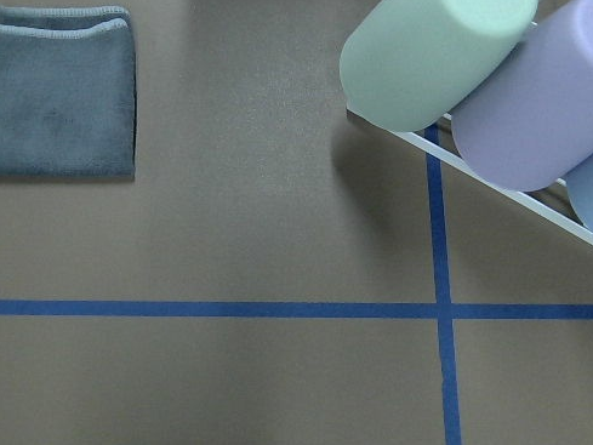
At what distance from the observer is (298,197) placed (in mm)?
402

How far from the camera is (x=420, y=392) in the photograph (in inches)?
14.69

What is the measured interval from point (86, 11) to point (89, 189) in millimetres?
142

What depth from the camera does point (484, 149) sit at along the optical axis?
13.02 inches

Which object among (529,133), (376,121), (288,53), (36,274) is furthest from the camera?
(288,53)

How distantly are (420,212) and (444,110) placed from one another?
0.089m

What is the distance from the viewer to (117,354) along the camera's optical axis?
37.1 cm

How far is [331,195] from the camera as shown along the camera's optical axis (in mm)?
403

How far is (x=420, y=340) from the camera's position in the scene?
38.1 centimetres

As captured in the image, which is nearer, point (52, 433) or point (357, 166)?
point (52, 433)

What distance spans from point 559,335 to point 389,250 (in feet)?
0.407

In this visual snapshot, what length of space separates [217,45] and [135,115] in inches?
3.36

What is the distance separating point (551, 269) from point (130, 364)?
0.293 metres

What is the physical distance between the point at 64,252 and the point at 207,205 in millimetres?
105

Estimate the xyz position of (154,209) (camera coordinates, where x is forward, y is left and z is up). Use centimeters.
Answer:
(39.5, 10.1, 1.0)

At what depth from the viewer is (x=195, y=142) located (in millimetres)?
409

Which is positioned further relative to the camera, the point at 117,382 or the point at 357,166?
the point at 357,166

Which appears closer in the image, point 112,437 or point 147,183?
point 112,437

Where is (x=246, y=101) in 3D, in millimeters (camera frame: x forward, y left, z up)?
(419, 37, 91)

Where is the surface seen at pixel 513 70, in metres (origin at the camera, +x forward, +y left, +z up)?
(0.294, -0.112, 0.079)

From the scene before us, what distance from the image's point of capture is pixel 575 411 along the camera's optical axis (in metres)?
0.374

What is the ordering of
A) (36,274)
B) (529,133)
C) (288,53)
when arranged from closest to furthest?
(529,133)
(36,274)
(288,53)

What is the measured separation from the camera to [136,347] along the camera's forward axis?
372mm
